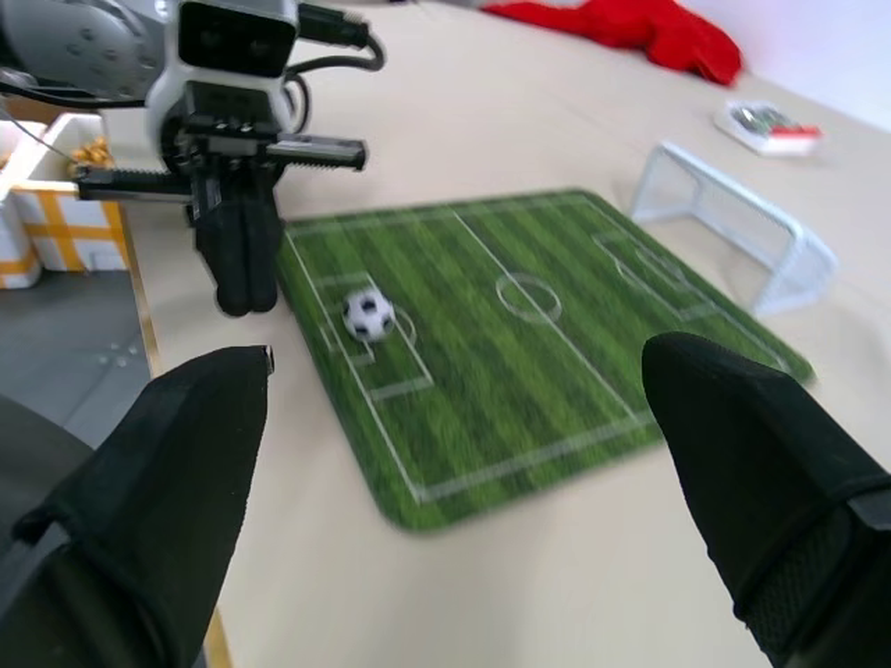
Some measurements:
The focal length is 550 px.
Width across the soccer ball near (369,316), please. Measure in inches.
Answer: 0.9
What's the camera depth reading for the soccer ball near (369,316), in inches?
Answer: 9.6
